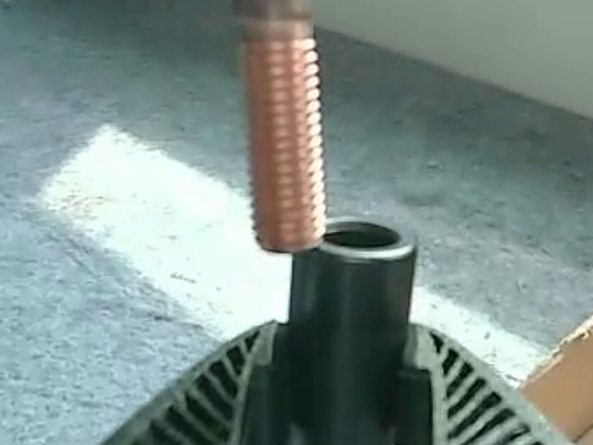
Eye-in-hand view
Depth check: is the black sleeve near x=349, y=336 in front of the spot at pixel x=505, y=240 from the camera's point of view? Yes.
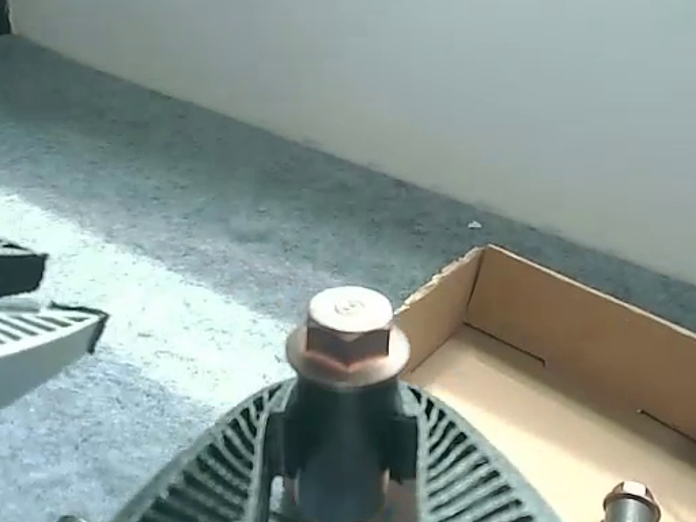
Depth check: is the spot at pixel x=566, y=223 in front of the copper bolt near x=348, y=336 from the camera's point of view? No.
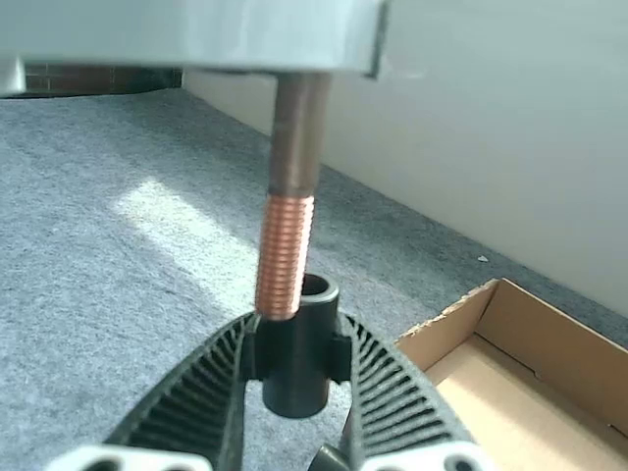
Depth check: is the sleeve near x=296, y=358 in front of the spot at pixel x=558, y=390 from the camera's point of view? Yes.
